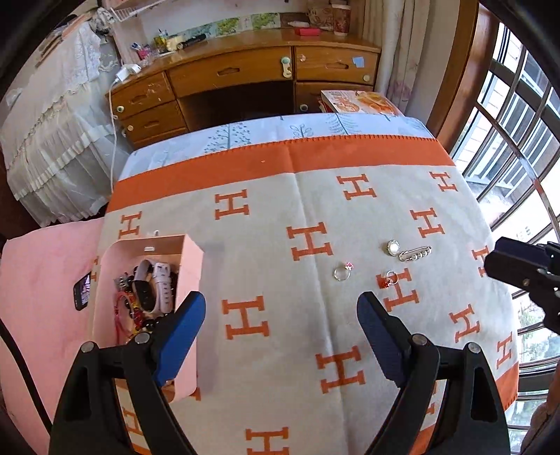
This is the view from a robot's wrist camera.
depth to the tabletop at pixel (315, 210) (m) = 0.268
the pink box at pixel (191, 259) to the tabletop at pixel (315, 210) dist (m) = 0.160
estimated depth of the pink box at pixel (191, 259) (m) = 0.218
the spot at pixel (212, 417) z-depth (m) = 0.164
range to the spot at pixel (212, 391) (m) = 0.179
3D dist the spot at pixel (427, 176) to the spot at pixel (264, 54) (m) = 0.703
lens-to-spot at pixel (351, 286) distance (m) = 0.222
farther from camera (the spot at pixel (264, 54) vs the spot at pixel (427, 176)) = spot at pixel (264, 54)
